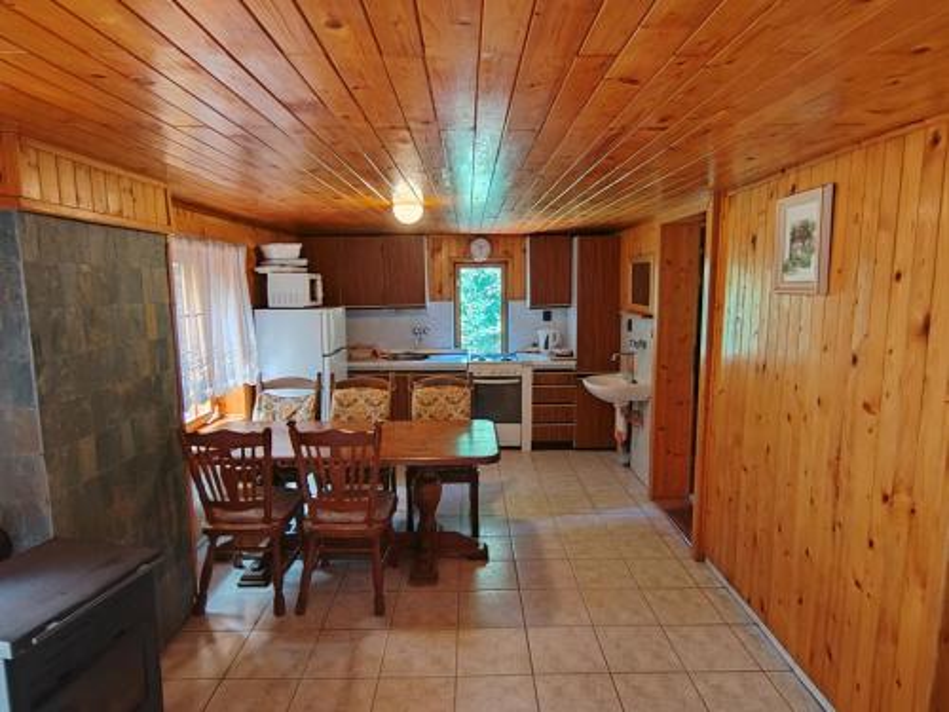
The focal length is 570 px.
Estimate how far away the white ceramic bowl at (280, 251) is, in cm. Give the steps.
Edge pixels: (259, 249), (302, 249)
Actual size: about 35.1 cm
Size in pixels = 302 - 259 = 43 px
Distance from the camera = focal length * actual size / size in pixels = 570 * 35.1 / 43 = 465.3 cm
